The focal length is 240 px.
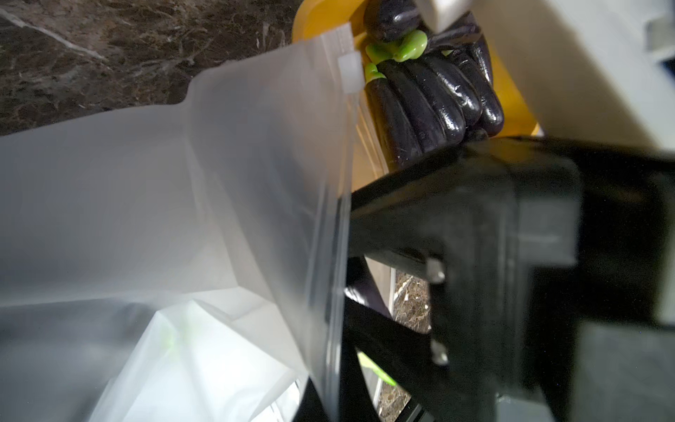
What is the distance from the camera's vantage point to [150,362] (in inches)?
6.31

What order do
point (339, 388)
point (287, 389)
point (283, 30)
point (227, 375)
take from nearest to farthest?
point (339, 388), point (227, 375), point (287, 389), point (283, 30)

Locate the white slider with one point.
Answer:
(350, 70)

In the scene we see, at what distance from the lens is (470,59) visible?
0.340 metres

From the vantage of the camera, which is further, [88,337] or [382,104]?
[382,104]

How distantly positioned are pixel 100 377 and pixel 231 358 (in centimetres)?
7.7

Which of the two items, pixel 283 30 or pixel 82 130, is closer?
pixel 82 130

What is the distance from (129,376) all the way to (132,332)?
0.025 metres

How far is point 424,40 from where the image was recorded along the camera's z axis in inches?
9.91

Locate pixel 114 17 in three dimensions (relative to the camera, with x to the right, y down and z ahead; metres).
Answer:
(-0.164, -0.132, 0.178)

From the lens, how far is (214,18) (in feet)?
0.695

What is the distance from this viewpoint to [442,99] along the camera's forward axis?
0.287 m

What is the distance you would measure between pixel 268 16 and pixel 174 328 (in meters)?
0.273

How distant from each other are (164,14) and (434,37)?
264 millimetres

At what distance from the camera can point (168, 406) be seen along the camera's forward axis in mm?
162

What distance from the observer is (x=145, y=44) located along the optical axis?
0.186 metres

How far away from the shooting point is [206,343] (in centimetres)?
17.6

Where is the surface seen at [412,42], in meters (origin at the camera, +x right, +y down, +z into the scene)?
(0.087, -0.162, 0.252)
